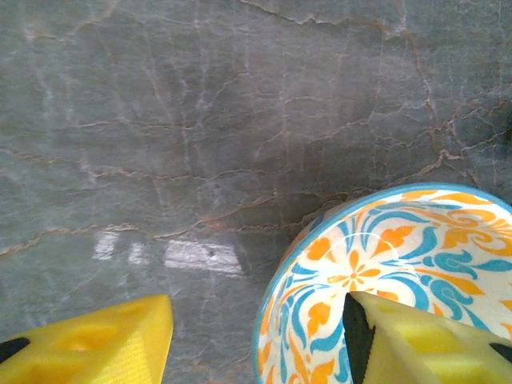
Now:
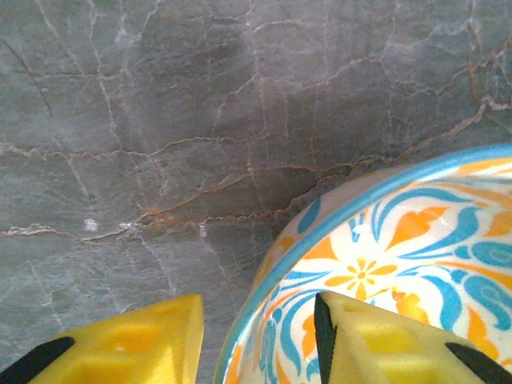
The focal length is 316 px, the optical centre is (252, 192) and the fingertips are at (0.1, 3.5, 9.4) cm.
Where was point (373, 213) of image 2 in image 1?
[362, 227]
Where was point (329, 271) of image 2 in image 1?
[329, 271]
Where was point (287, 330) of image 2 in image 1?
[297, 314]
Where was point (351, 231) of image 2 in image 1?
[346, 239]
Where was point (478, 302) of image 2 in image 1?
[440, 299]
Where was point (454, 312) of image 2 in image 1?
[424, 307]
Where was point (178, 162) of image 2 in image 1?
[227, 185]
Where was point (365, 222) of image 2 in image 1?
[356, 233]
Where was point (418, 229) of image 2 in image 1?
[395, 242]
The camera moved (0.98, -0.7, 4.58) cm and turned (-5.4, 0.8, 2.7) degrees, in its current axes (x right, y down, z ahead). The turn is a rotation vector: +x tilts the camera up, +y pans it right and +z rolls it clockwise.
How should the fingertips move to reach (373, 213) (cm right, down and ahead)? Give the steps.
Match in image 1: (362, 227)
Lens distortion: small
Corrected for the turn = (362, 227) rotated by (5.4, -0.8, -2.7) degrees = (357, 192)
Parallax in y = 192 − 213 = -21 px
Pixels from centre = 192 − 192 = 0 px
Depth = (focal length × move down − pixels from centre × move ahead) ÷ parallax = (316 × (-0.7) − 0 × 4.58) ÷ (-21) = (-221.2 − 0) ÷ (-21) = -221.2 ÷ (-21) = 10.5 cm
Right of the camera = (x − centre x) × depth ÷ focal length = (373 − 252) × 10.5 ÷ 316 = 4.0 cm
Down from the camera = (y − centre y) × depth ÷ focal length = (213 − 192) × 10.5 ÷ 316 = 0.7 cm
Offset = (right, down, depth) − fingertips = (4.0, 0.7, 10.5) − (0.1, 3.5, 9.4) = (3.9, -2.8, 1.1) cm
Between the fingers? no
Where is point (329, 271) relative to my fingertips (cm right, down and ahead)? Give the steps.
Match in image 1: (329, 271)
Lens distortion: small
Corrected for the turn = (329, 271) rotated by (5.4, -0.8, -2.7) degrees = (326, 236)
Parallax in y = 236 − 271 = -35 px
Pixels from centre = 236 − 192 = 44 px
Depth = (focal length × move down − pixels from centre × move ahead) ÷ parallax = (316 × (-0.7) − 44 × 4.58) ÷ (-35) = (-221.2 − 201.52) ÷ (-35) = -422.72 ÷ (-35) = 12.1 cm
Right of the camera = (x − centre x) × depth ÷ focal length = (329 − 252) × 12.1 ÷ 316 = 2.9 cm
Down from the camera = (y − centre y) × depth ÷ focal length = (271 − 192) × 12.1 ÷ 316 = 3.0 cm
Offset = (right, down, depth) − fingertips = (2.9, 3.0, 12.1) − (0.1, 3.5, 9.4) = (2.8, -0.5, 2.7) cm
Between the fingers? no
